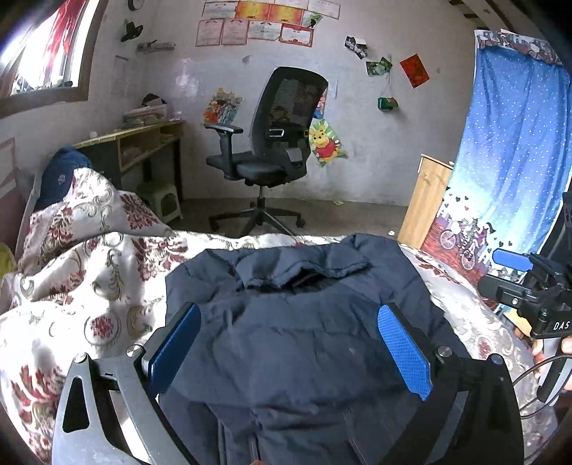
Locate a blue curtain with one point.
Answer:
(515, 150)

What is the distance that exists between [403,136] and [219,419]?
243.2 cm

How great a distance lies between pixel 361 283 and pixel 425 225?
123.4 cm

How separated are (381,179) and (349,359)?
219.1 cm

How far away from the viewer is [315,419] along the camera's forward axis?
0.199 metres

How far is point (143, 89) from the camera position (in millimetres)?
1093

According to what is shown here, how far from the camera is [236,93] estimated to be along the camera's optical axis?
4.619 ft

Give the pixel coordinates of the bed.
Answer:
(89, 286)

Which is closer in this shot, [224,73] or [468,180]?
[468,180]

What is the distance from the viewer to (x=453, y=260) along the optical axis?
2.993 feet

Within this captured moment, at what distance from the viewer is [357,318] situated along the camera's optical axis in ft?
0.965

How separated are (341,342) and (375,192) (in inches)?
85.42

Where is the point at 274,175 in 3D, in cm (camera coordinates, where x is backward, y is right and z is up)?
(-102.2, -6.8, 31.5)

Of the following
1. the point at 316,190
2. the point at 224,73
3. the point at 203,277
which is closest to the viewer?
the point at 203,277

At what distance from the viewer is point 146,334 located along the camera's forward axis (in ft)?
0.934

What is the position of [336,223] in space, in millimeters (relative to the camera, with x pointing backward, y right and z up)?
(-1731, 394, 143)

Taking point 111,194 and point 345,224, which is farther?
point 345,224

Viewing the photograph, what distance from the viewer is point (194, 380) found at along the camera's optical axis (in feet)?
0.663

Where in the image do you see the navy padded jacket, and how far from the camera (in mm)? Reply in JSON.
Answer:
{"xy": [304, 322], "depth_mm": 272}

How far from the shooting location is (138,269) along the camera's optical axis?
0.393 meters
